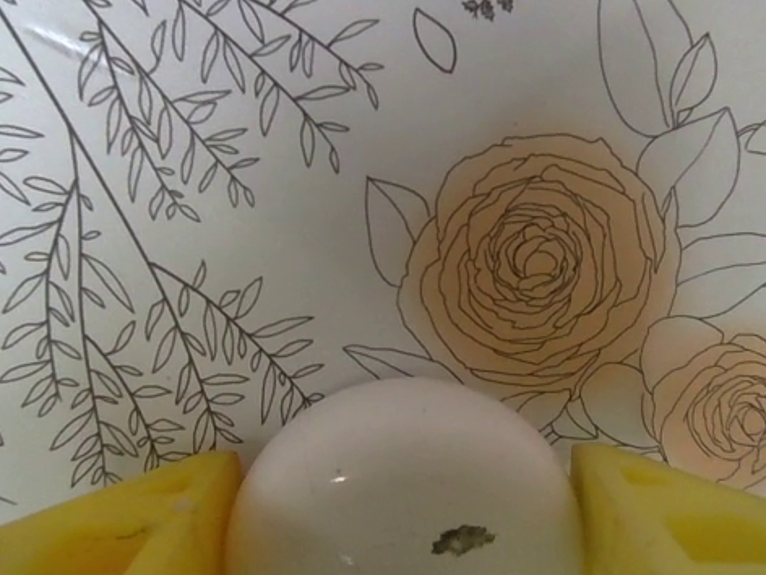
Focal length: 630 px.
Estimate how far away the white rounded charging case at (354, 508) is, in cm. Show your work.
Physical size ≈ 4.5 cm
Endpoints: (234, 508), (576, 508)
Size in the image = 576 - 234 = 342 px
Distance from the camera = focal length · physical size / size in the image = 630 · 4.5 / 342 = 8.3 cm
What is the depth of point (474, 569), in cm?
7.9
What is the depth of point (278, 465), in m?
0.079
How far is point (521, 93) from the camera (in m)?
0.089
